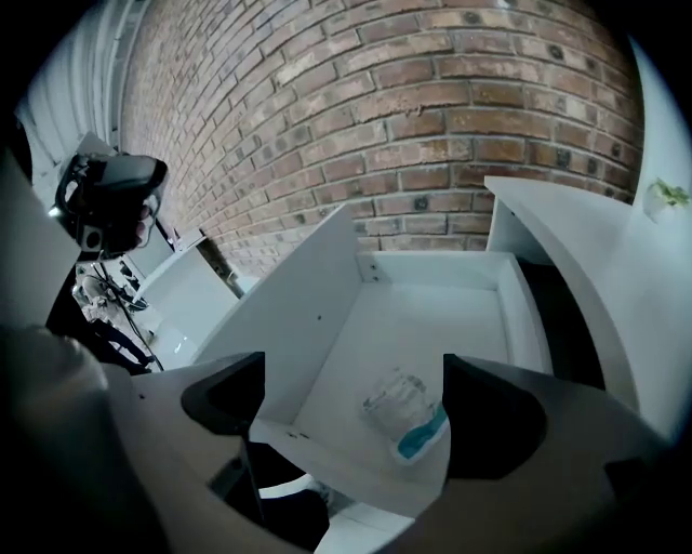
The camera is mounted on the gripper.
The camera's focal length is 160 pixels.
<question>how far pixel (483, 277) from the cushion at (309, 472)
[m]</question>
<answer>I don't see a cushion.</answer>
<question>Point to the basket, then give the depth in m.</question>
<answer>I'd need a view that shows the basket, and this one doesn't.</answer>
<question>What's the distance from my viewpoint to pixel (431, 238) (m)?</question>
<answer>~0.410 m</answer>
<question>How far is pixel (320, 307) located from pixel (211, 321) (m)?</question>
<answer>~1.160 m</answer>
